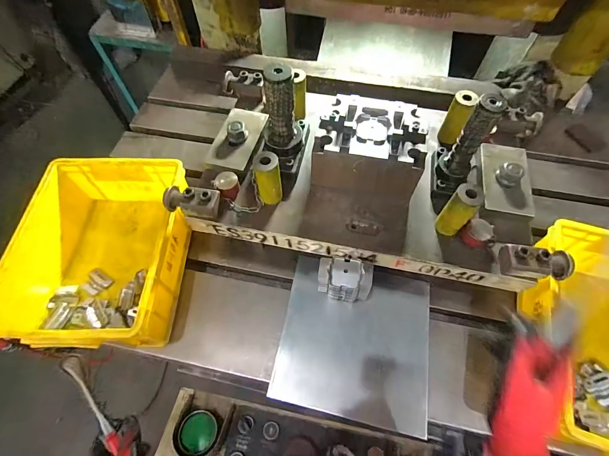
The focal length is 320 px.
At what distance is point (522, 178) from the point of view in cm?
56.1

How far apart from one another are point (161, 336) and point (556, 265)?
663mm

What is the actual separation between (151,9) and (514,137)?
1303 mm

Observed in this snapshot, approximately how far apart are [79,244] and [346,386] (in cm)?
61.6

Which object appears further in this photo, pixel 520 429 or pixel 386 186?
pixel 386 186

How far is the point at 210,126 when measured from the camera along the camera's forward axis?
893mm

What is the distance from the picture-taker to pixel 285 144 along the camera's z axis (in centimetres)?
58.1

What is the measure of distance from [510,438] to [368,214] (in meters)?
0.353

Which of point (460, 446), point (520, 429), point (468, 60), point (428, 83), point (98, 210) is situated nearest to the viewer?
point (520, 429)

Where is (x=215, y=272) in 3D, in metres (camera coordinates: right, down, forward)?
(-0.193, 0.097, 0.699)

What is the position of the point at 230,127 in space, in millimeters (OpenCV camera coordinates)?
(-141, -191, 607)

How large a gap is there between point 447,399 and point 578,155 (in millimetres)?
701

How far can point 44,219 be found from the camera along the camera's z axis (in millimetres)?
604

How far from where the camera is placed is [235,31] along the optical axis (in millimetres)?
306

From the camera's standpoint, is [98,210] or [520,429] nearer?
[520,429]

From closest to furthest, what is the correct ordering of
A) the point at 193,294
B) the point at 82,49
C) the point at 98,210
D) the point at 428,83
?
the point at 193,294
the point at 98,210
the point at 428,83
the point at 82,49

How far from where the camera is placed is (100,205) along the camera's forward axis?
735 mm

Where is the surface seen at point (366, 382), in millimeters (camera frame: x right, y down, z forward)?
(107, 266, 551)

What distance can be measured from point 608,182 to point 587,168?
2.43 inches

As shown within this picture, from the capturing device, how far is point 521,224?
0.544 metres

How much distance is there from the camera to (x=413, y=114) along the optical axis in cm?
55.0

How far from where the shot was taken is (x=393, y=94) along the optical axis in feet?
2.818

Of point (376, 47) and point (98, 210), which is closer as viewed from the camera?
point (98, 210)
